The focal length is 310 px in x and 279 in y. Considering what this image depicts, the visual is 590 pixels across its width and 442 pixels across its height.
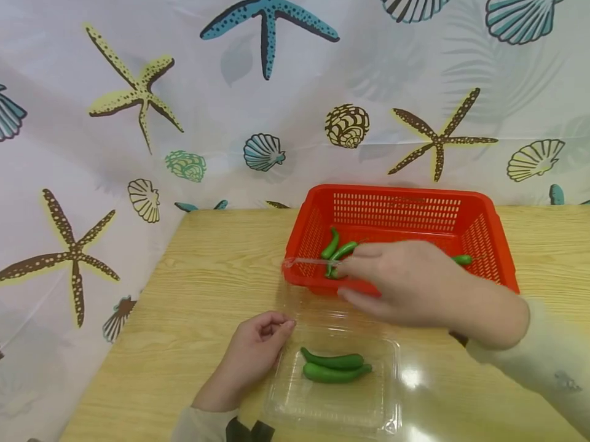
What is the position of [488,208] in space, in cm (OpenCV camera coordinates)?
(34.7, -2.4, 53.1)

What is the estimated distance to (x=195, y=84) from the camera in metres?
0.539

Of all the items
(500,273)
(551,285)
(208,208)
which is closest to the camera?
(500,273)

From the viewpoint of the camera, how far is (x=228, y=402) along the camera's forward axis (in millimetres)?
389

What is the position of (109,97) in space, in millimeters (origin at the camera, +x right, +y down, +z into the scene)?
(-276, -204, 480)

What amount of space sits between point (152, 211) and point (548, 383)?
67.0 cm

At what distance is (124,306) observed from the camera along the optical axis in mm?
581

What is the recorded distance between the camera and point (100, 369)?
0.525 m

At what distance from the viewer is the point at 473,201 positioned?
0.556m

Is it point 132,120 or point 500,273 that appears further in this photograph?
point 132,120

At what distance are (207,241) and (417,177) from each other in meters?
0.481

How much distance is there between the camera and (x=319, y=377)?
0.454 m

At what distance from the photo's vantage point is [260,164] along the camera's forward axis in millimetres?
647

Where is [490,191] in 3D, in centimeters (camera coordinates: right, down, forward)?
(41.3, -6.9, 62.4)

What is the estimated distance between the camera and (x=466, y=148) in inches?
22.36

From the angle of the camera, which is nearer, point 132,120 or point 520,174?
point 132,120

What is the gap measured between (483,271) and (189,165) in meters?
0.609

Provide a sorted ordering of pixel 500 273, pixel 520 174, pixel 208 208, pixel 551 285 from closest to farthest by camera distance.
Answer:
pixel 500 273 < pixel 551 285 < pixel 520 174 < pixel 208 208

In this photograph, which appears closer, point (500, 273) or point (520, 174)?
point (500, 273)

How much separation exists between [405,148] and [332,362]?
442mm

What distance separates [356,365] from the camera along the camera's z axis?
455mm

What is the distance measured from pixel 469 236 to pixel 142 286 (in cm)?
64.1

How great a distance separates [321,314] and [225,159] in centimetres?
38.9
